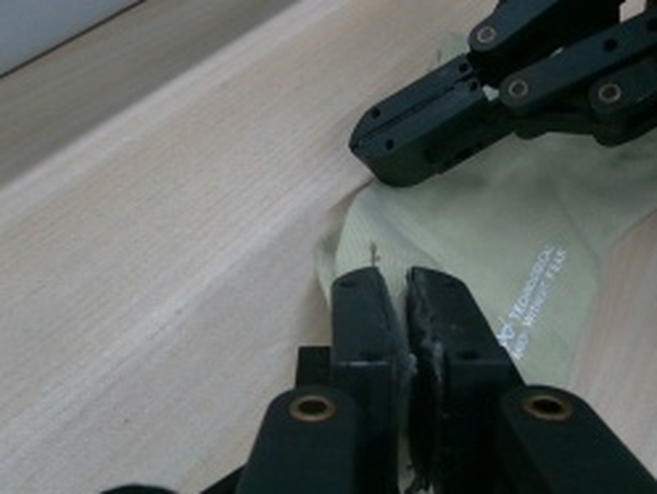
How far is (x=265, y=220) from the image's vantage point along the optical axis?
173 mm

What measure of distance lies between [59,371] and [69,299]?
0.02m

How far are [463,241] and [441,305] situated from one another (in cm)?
9.4

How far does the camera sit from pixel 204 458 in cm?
13.6

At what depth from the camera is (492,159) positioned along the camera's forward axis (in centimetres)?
19.4

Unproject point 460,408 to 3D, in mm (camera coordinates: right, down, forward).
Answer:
(17, 21, 73)

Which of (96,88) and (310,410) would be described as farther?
(96,88)

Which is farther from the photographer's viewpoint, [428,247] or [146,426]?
[428,247]

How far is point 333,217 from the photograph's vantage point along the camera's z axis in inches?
7.01

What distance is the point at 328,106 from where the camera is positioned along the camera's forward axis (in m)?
0.20

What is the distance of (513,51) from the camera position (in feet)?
0.53

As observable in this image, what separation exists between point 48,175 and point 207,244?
49mm

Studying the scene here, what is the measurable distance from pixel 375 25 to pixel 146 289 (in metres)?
0.14

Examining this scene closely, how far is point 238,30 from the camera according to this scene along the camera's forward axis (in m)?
0.21

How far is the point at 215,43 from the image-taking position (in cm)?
20.4

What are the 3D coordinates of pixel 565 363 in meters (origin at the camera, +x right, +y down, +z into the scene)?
(0.070, 0.034, 0.164)

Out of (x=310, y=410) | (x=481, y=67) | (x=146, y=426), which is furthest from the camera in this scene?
(x=481, y=67)

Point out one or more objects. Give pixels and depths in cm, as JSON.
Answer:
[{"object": "fabric", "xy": [529, 223], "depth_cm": 18.6}]
